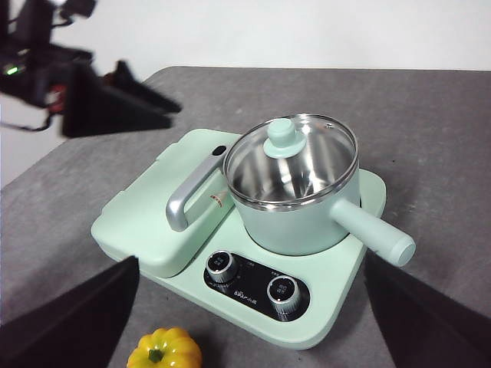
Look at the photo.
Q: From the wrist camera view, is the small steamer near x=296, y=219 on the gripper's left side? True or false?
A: false
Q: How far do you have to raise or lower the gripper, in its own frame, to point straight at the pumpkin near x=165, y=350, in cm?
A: down by 22.5 cm
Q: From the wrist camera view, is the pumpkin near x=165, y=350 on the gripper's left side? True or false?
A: true
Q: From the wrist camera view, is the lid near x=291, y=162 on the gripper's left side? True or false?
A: false
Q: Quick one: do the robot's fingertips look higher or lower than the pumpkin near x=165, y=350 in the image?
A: higher
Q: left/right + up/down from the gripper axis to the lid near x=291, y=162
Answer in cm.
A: right by 4.4 cm, down by 4.7 cm
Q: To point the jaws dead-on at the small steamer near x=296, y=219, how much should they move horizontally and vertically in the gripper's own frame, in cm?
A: right by 4.6 cm, down by 9.2 cm
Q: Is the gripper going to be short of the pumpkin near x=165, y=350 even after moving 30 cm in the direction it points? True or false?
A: false
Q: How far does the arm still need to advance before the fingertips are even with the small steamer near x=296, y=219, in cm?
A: 21.4 cm
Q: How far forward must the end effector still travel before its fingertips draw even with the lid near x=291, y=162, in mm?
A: 268 mm
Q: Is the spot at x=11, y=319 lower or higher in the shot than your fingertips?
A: lower
